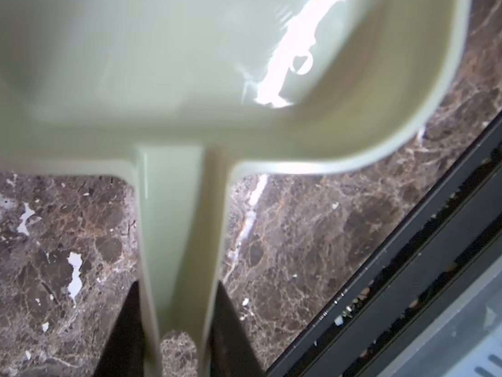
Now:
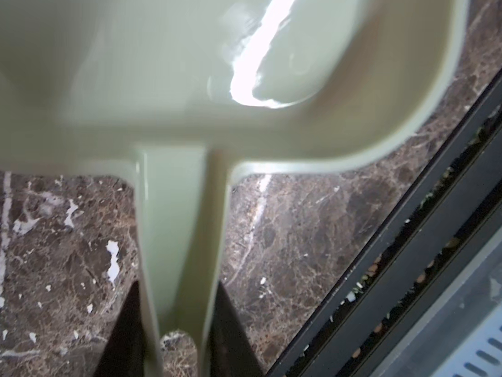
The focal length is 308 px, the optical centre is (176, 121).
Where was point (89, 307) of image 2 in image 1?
[44, 326]
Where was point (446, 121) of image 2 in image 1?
[461, 138]
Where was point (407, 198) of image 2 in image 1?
[410, 219]
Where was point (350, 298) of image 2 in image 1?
[338, 322]
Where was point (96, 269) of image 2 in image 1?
[54, 284]
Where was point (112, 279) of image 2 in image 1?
[73, 295]
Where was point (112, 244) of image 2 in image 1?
[74, 257]
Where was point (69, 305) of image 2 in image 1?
[21, 323]
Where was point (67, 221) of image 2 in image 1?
[20, 228]
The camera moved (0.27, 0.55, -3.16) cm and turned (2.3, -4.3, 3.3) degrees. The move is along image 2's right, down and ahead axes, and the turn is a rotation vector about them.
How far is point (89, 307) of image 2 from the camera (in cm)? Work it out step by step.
Match in image 1: (44, 326)
Lens distortion: small, but non-square pixels can throw off triangulation
Estimated depth ~ 22.9 cm
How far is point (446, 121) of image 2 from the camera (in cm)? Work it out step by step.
Match in image 1: (461, 138)
Lens distortion: small
Corrected for the turn = (461, 138) rotated by (-2.3, 4.3, -3.3) degrees = (509, 134)
Shift in x = 509 - 446 = 63 px
Pixels from centre = 509 - 176 = 333 px
Depth = (focal length * move right - pixels from centre * move ahead) / shift = (308 * 0.27 - 333 * (-3.16)) / 63 = (83.16 - (-1052.28)) / 63 = 1135.44 / 63 = 18.0 cm
